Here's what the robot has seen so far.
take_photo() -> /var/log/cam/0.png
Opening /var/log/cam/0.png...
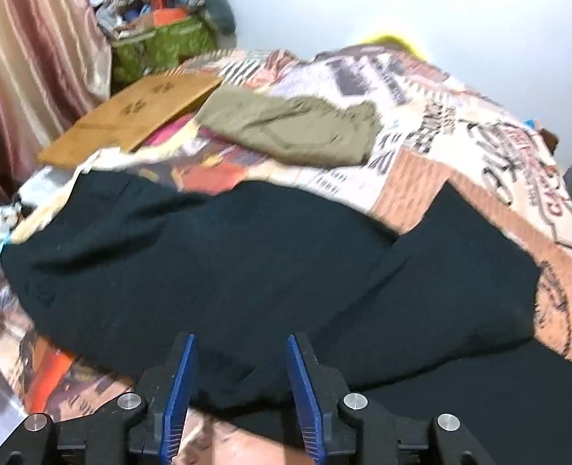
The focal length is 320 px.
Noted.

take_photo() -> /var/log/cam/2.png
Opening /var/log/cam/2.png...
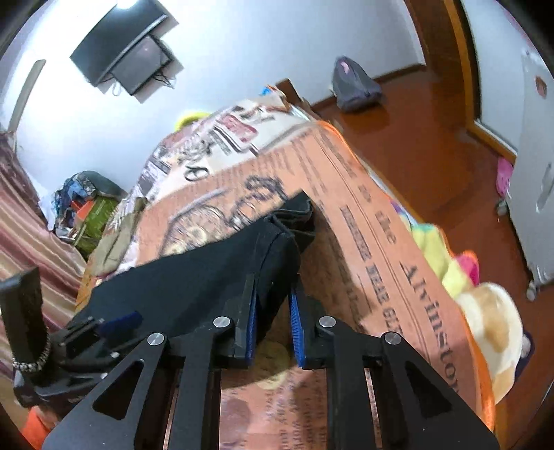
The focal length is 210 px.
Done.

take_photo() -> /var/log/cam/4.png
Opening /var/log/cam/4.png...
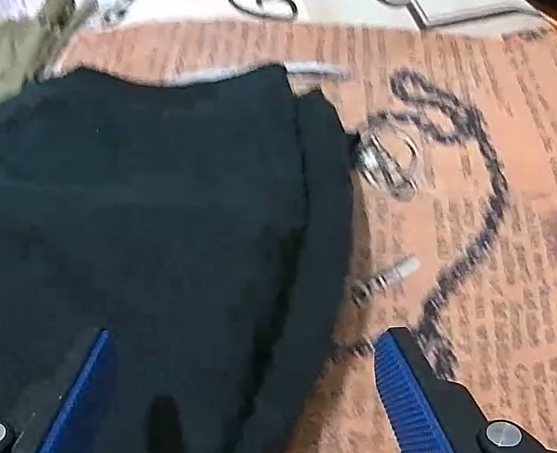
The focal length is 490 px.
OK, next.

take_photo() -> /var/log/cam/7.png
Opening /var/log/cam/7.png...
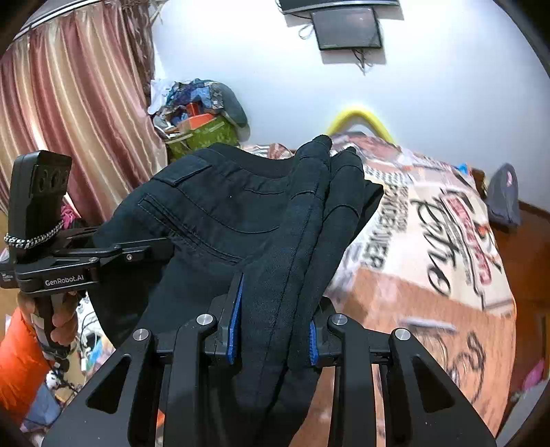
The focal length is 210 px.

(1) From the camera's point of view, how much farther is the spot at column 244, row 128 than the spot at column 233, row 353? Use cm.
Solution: Depth difference is 161.3 cm.
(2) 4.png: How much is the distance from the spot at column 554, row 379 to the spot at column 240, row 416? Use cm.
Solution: It's about 13.4 cm.
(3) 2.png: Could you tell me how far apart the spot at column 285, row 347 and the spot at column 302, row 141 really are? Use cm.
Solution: About 31.3 cm apart.
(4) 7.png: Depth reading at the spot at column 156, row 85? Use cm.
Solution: The depth is 144.4 cm.
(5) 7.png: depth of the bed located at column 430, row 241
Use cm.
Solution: The depth is 29.9 cm.
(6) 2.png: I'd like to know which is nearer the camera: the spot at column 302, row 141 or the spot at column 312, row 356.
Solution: The spot at column 312, row 356, it seems.
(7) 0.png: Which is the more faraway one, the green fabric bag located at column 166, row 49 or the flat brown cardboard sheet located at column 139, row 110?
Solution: The more distant is the green fabric bag.
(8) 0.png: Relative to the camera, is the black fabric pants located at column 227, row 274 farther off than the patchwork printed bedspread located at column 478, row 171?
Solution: no
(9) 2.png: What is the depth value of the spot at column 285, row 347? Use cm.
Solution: I'd say 14.6 cm.
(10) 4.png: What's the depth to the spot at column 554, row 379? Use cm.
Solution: That's 17.8 cm.
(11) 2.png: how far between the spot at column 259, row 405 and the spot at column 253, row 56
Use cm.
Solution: ~165.5 cm
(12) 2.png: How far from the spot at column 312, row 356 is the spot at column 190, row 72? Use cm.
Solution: Just about 163.5 cm.
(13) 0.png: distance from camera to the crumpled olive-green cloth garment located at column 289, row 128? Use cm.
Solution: Its depth is about 48.1 cm.
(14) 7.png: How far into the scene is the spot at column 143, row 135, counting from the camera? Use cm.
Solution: The camera is 143.0 cm from the spot at column 143, row 135.
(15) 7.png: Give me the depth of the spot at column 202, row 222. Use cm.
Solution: 17.5 cm, roughly.
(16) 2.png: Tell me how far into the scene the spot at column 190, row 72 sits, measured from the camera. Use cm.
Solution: Roughly 110.4 cm.
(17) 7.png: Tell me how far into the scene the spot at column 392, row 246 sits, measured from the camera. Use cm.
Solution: It's about 31.5 cm away.
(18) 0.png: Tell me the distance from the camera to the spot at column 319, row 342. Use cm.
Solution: Somewhere near 19.3 cm.
